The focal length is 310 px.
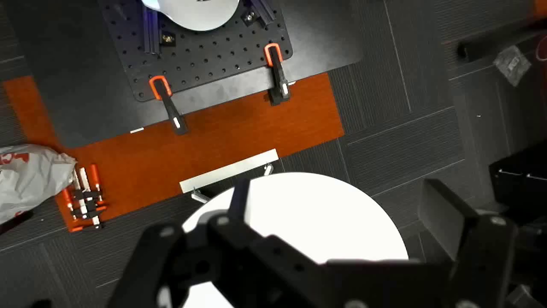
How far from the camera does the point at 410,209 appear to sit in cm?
155.8

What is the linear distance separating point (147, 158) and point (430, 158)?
51.52 inches

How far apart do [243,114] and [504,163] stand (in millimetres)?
1402

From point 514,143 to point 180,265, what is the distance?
2.056 meters

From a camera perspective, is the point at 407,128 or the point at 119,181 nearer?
the point at 119,181

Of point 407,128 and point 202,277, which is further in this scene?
point 407,128

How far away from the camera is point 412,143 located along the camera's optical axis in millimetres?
1521

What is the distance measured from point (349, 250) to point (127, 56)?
0.602m

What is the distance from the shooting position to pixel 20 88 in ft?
3.559

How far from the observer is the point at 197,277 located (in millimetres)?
114

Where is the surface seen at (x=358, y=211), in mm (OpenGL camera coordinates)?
(190, -129, -716)

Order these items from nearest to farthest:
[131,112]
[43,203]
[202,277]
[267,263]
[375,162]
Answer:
[267,263] < [202,277] < [131,112] < [43,203] < [375,162]

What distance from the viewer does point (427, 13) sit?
4.815 feet

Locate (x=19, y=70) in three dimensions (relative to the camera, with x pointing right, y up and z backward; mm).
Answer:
(-880, 292, -1082)

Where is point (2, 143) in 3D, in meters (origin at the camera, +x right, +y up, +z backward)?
(-0.946, 0.040, -1.089)

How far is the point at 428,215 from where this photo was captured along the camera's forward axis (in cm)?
15.1

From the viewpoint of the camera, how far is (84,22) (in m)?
0.523

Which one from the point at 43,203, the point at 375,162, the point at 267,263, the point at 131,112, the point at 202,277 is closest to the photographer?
the point at 267,263

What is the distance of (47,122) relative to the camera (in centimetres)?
111.4

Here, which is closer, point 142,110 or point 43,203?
point 142,110

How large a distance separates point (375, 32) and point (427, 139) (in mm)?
572

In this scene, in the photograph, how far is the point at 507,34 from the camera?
154.4cm

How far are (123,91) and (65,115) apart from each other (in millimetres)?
100
